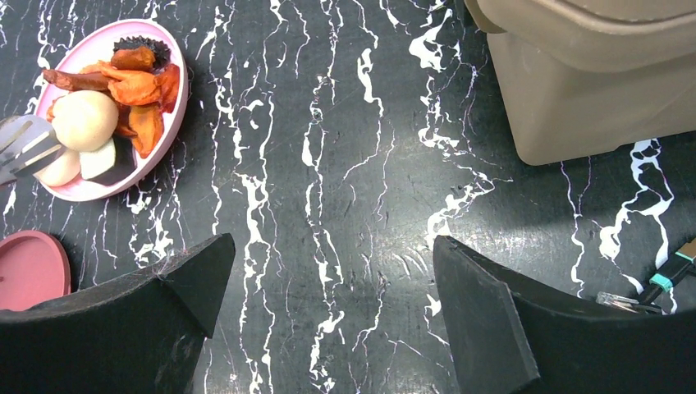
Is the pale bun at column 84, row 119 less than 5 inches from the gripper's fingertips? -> No.
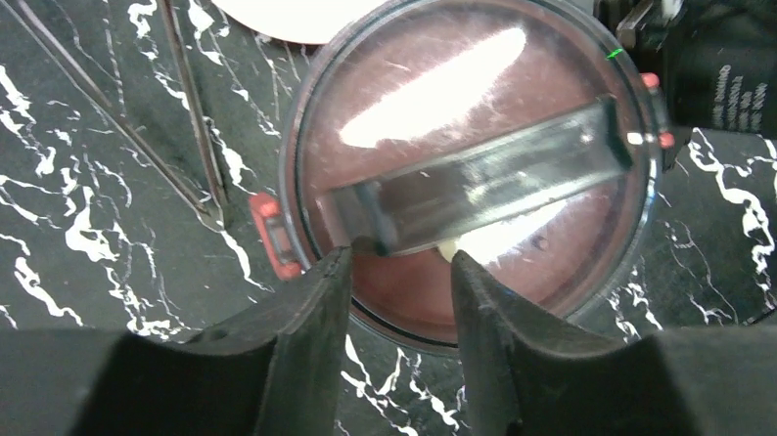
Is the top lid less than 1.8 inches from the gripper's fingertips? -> No.
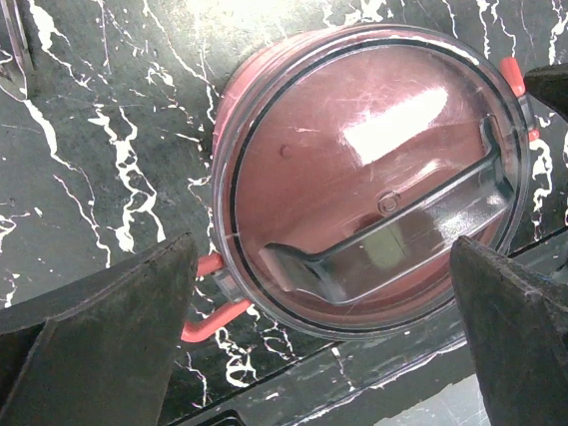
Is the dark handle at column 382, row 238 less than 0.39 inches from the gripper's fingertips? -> No.
